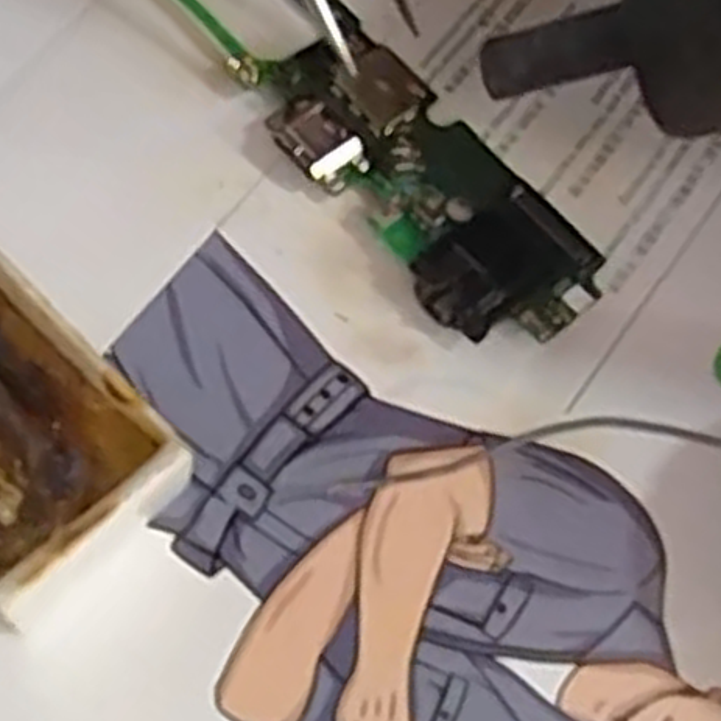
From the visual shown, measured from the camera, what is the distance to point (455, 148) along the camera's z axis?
0.405 ft

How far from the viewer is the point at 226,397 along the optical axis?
0.110 metres

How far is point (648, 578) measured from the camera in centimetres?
10.8

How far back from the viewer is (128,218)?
0.117 meters

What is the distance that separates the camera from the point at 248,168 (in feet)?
0.396

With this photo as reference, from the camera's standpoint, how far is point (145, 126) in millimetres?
123

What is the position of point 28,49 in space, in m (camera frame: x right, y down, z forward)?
(-0.038, -0.036, 0.124)

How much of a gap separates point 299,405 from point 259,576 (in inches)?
0.71

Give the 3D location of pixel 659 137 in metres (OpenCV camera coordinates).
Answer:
(0.033, -0.025, 0.127)

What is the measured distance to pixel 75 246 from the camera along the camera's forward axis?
0.115 m

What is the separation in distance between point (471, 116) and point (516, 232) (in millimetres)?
16

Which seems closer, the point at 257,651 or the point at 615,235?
the point at 257,651

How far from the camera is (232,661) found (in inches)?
3.95

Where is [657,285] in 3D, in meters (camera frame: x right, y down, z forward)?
(0.032, -0.008, 0.120)

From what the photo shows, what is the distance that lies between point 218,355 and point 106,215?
0.021 m

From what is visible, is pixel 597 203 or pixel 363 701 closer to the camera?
pixel 363 701

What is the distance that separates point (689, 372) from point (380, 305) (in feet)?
0.107

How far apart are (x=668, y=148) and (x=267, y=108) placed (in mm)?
45

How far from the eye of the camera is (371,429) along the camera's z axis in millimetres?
111

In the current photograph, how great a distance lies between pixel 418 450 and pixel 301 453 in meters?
0.012

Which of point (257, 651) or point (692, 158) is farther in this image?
point (692, 158)
